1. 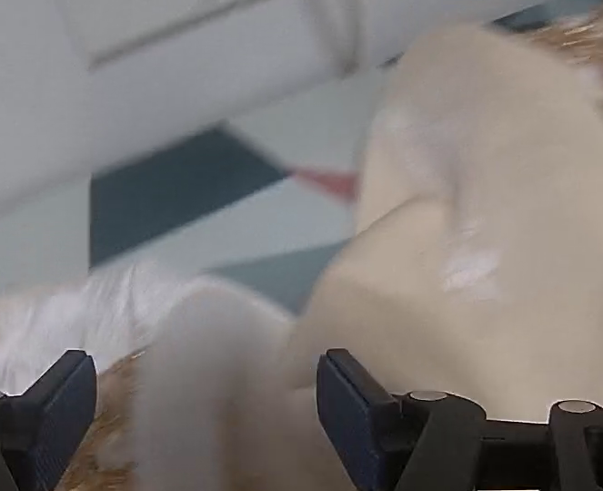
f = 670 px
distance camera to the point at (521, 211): 9.6 in.
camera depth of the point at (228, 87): 14.6 in.
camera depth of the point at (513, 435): 3.5 in.
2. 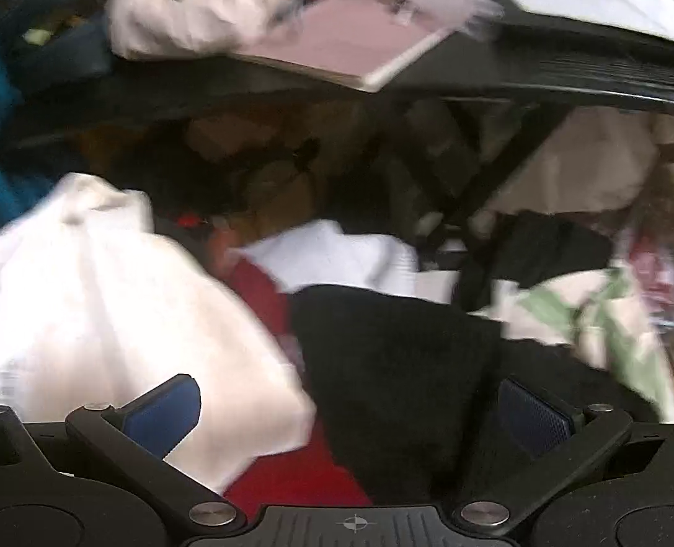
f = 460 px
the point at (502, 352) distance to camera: 11.0 in.
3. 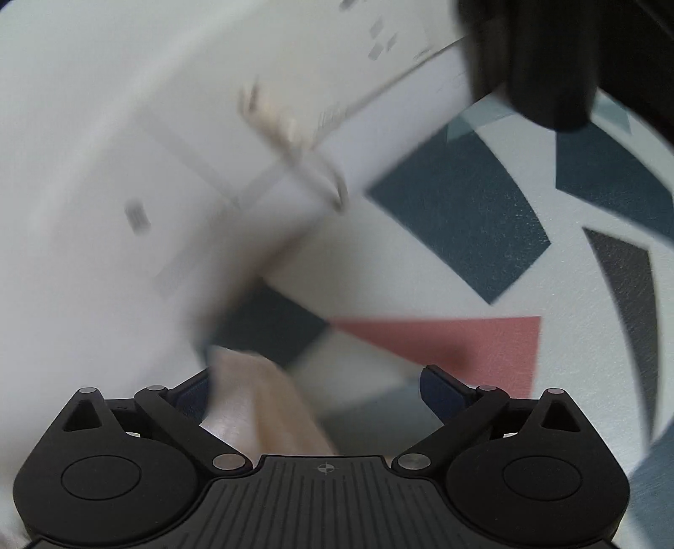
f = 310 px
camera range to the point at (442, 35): 6.2 in.
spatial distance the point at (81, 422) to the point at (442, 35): 11.1 in.
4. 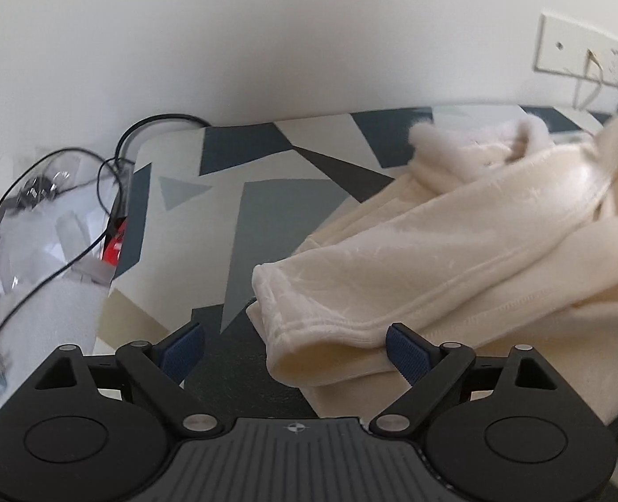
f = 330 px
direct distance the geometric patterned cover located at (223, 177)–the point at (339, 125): 5.8 in.
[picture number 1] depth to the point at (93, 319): 9.6 in.
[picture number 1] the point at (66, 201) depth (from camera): 14.2 in.
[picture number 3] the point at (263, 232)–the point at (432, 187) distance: 5.1 in.
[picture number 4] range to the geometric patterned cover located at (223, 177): 13.2 in.
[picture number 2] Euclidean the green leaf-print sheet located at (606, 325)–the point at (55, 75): 23.3 in.
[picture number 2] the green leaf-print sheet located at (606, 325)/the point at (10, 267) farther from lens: The green leaf-print sheet located at (606, 325).
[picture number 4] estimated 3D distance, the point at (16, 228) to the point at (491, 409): 20.0 in.
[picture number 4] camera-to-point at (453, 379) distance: 3.0 in.
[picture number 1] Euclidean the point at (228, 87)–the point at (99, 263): 4.9 in.
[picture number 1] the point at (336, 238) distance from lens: 11.6 in.
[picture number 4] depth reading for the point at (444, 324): 6.5 in.
